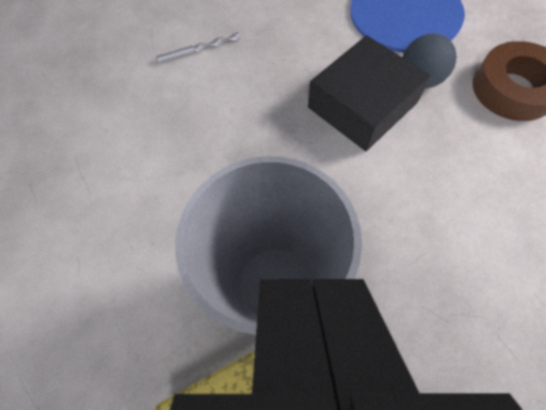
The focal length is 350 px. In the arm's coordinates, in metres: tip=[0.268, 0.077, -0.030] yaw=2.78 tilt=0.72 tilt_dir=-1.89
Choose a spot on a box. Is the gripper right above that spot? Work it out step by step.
Box: pixel (366, 91)
Where the gripper would land if lowered straight down: (305, 318)
Error right in the picture: about 0.053 m
Error up in the picture: about 0.161 m
Picture right, in the arm's axes = (cos(yaw), sin(yaw)) = (cos(2.78), sin(2.78)) = (-0.935, 0.354)
Picture up, in the arm's axes = (-sin(yaw), cos(yaw)) = (-0.354, -0.935)
Move = error right * picture right + error up * picture up = 0.053 * (-0.935, 0.354) + 0.161 * (-0.354, -0.935) = (-0.107, -0.132) m
Goal = tip + move = (0.268, 0.077) + (-0.107, -0.132) = (0.161, -0.055) m
Distance to move = sqrt((-0.107)^2 + (-0.132)^2) = 0.170 m
Lined up (within 0.02 m)? 0.170 >= 0.02, so no
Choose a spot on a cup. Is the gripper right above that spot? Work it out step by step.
Cup: pixel (263, 235)
Where the gripper would land if lowered straight down: (305, 318)
Error right in the picture: about -0.020 m
Error up in the picture: about 0.056 m
Picture right, in the arm's axes = (cos(yaw), sin(yaw)) = (cos(2.78), sin(2.78)) = (-0.935, 0.354)
Picture up, in the arm's axes = (-sin(yaw), cos(yaw)) = (-0.354, -0.935)
Move = error right * picture right + error up * picture up = -0.020 * (-0.935, 0.354) + 0.056 * (-0.354, -0.935) = (-0.001, -0.059) m
Goal = tip + move = (0.268, 0.077) + (-0.001, -0.059) = (0.267, 0.018) m
Distance to move = sqrt((-0.001)^2 + (-0.059)^2) = 0.059 m
Lined up (within 0.02 m)? 0.059 >= 0.02, so no
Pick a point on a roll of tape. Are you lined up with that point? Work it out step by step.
Roll of tape: pixel (508, 92)
Where the gripper would land if lowered straight down: (305, 318)
Error right in the picture: about 0.160 m
Error up in the picture: about 0.167 m
Picture right, in the arm's axes = (cos(yaw), sin(yaw)) = (cos(2.78), sin(2.78)) = (-0.935, 0.354)
Picture up, in the arm's axes = (-sin(yaw), cos(yaw)) = (-0.354, -0.935)
Move = error right * picture right + error up * picture up = 0.160 * (-0.935, 0.354) + 0.167 * (-0.354, -0.935) = (-0.209, -0.100) m
Goal = tip + move = (0.268, 0.077) + (-0.209, -0.100) = (0.059, -0.023) m
Distance to move = sqrt((-0.209)^2 + (-0.100)^2) = 0.232 m
Lined up (within 0.02 m)? 0.232 >= 0.02, so no
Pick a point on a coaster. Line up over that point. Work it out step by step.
Coaster: pixel (406, 19)
Where the gripper would land if lowered straight down: (305, 318)
Error right in the picture: about 0.106 m
Error up in the picture: about 0.265 m
Picture right, in the arm's axes = (cos(yaw), sin(yaw)) = (cos(2.78), sin(2.78)) = (-0.935, 0.354)
Picture up, in the arm's axes = (-sin(yaw), cos(yaw)) = (-0.354, -0.935)
Move = error right * picture right + error up * picture up = 0.106 * (-0.935, 0.354) + 0.265 * (-0.354, -0.935) = (-0.193, -0.210) m
Goal = tip + move = (0.268, 0.077) + (-0.193, -0.210) = (0.075, -0.133) m
Distance to move = sqrt((-0.193)^2 + (-0.210)^2) = 0.285 m
Lined up before the move (within 0.02 m)? 0.285 >= 0.02, so no
